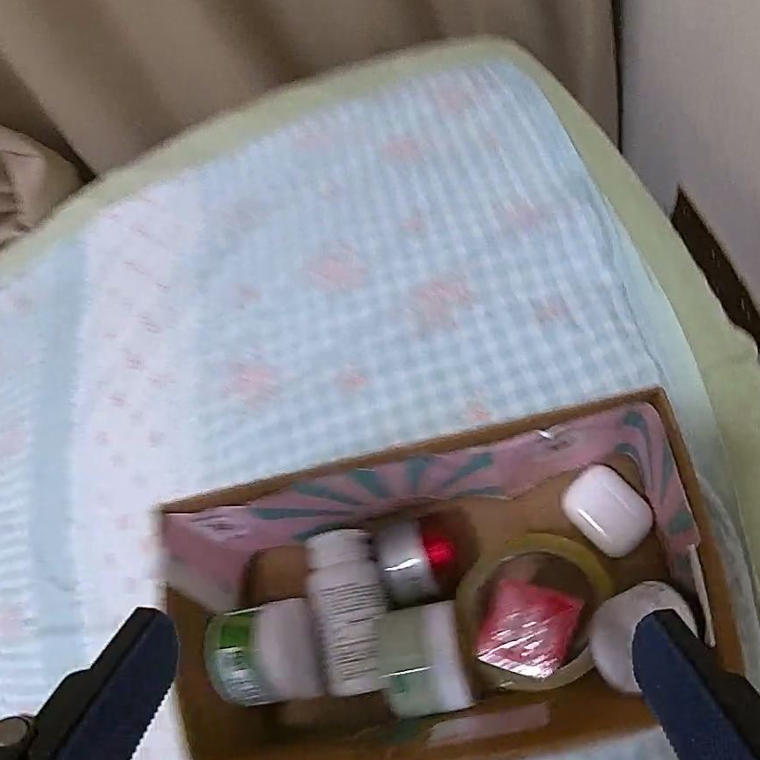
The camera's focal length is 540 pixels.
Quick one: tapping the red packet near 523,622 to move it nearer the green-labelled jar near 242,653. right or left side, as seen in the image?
right
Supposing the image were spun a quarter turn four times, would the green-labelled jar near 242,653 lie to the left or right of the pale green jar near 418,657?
left
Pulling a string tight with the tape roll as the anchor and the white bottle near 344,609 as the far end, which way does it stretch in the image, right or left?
left
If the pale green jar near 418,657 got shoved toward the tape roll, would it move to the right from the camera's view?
yes
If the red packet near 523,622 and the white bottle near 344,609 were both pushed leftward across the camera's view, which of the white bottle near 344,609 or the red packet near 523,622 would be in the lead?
the white bottle
